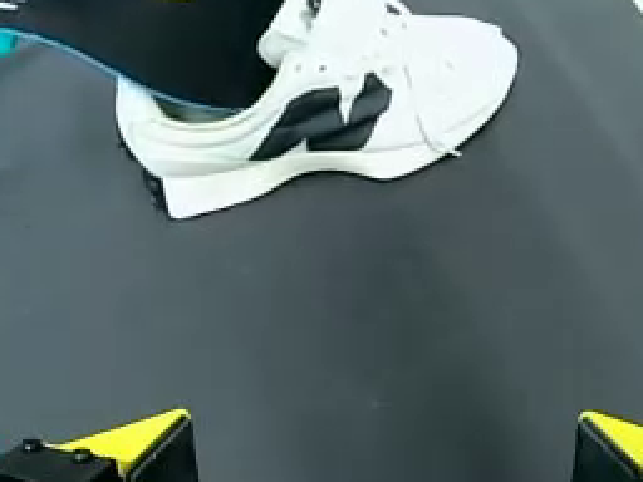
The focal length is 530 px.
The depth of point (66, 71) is 45.9 centimetres.
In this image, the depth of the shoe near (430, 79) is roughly 33.8 centimetres.
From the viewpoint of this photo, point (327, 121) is 33.1 centimetres away.
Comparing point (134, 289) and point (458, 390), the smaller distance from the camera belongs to point (458, 390).
